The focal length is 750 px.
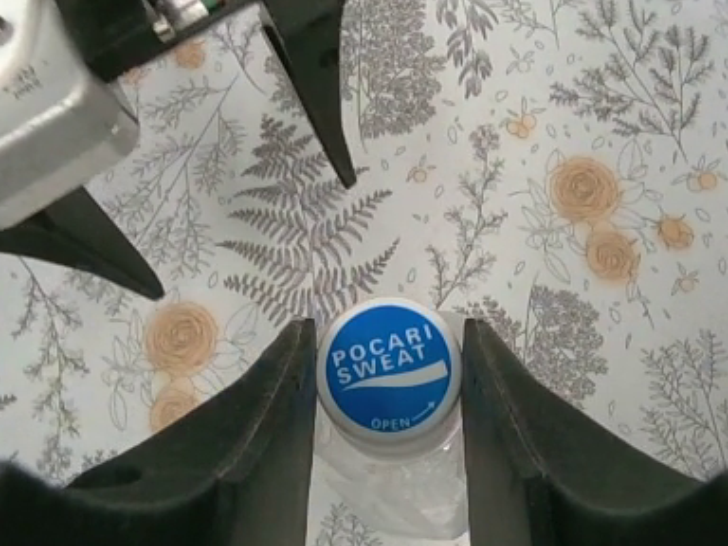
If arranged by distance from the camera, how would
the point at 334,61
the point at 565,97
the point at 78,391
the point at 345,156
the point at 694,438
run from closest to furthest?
1. the point at 334,61
2. the point at 345,156
3. the point at 694,438
4. the point at 78,391
5. the point at 565,97

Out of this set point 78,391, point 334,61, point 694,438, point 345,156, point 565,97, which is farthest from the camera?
point 565,97

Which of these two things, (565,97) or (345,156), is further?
(565,97)

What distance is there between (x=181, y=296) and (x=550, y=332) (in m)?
0.20

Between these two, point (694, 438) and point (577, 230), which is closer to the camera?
point (694, 438)

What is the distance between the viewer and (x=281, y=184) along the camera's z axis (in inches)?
16.77

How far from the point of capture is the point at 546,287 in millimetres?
402

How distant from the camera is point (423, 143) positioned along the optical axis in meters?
0.43

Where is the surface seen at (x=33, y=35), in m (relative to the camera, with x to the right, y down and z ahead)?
(-0.065, -0.047, 0.146)

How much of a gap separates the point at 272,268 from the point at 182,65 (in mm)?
141

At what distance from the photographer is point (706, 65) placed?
43.0 cm

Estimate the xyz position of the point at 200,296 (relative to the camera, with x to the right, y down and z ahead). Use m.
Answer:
(-0.089, 0.013, 0.412)

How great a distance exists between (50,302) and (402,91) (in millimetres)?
231

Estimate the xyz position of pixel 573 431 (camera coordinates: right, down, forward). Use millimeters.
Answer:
(25, 19, 89)

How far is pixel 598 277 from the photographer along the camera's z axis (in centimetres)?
40.1

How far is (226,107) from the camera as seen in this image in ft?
1.45

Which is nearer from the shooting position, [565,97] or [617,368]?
[617,368]

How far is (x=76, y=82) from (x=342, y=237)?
0.28 meters

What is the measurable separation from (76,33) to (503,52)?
33.5 cm

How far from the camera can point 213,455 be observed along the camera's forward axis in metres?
0.08

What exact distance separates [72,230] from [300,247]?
169 millimetres

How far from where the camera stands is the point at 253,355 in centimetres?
40.1

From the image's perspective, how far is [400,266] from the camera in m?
0.41
